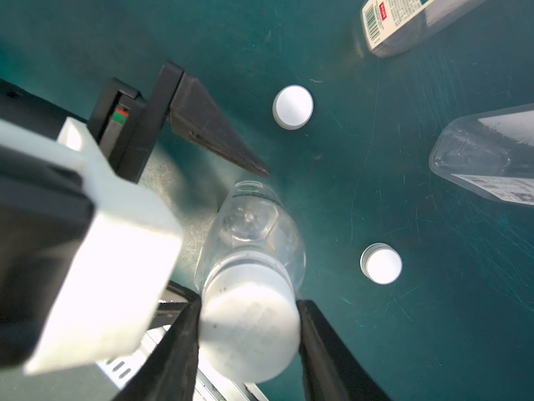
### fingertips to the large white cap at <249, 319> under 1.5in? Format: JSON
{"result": true}

